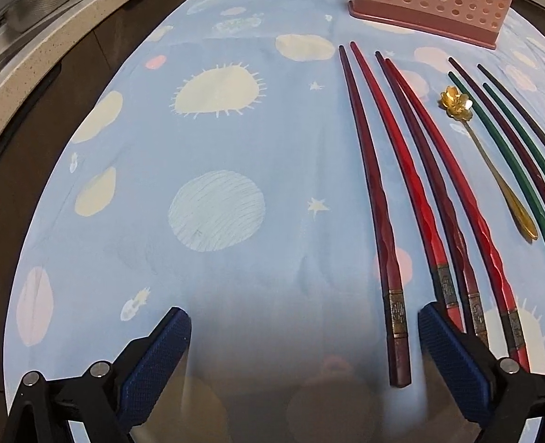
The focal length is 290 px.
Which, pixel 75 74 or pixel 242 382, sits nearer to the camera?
pixel 242 382

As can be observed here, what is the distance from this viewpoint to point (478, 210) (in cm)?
12.4

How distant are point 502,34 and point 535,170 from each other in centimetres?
31.0

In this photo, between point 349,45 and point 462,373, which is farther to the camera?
point 349,45

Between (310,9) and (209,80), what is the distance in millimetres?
169

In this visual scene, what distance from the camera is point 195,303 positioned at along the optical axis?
0.383 ft

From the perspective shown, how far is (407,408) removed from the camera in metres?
0.086

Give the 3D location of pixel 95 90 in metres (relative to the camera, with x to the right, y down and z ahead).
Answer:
(-0.295, -0.210, 0.370)

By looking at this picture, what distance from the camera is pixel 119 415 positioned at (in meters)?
0.055

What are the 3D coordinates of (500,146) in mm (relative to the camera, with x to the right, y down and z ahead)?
(150, -52, 142)

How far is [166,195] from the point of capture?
0.478 feet

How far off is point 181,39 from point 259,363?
11.47 inches

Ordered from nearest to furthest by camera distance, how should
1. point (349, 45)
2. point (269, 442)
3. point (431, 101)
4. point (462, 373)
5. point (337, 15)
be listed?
point (462, 373) < point (269, 442) < point (431, 101) < point (349, 45) < point (337, 15)

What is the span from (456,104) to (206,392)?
22.3 cm

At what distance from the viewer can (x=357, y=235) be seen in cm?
12.5

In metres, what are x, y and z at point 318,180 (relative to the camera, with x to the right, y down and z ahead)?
(0.023, -0.020, 0.141)

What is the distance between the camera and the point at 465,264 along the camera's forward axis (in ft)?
0.359

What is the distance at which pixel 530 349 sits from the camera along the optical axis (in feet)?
0.279

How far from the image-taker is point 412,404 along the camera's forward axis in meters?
0.087

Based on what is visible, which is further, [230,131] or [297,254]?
[230,131]

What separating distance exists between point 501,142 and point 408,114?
70 millimetres

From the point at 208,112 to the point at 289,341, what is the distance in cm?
14.4

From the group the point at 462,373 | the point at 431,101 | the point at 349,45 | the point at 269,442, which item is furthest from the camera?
the point at 349,45
